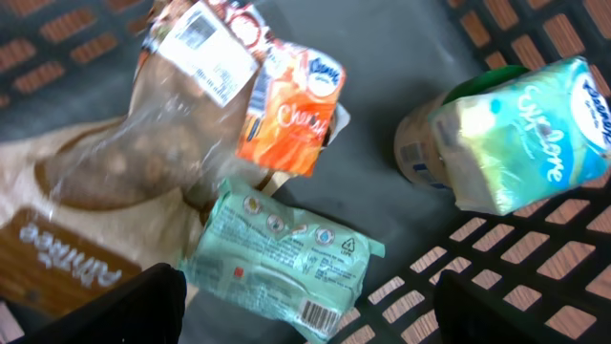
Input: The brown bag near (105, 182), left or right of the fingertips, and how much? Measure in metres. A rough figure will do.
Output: 0.11 m left or so.
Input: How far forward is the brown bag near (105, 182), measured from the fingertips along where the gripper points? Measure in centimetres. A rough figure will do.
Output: Roughly 8 cm ahead of the tips.
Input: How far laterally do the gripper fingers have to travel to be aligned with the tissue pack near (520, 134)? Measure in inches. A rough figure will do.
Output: Should be 4 in right.
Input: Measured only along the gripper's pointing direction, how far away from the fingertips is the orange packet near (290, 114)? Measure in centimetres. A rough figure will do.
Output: Still 10 cm.
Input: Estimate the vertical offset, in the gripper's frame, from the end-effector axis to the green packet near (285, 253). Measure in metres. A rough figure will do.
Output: You'd move 0.06 m down.
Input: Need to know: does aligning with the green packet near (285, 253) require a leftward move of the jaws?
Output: yes
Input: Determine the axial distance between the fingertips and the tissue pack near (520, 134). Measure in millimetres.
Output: About 54 mm, forward only.
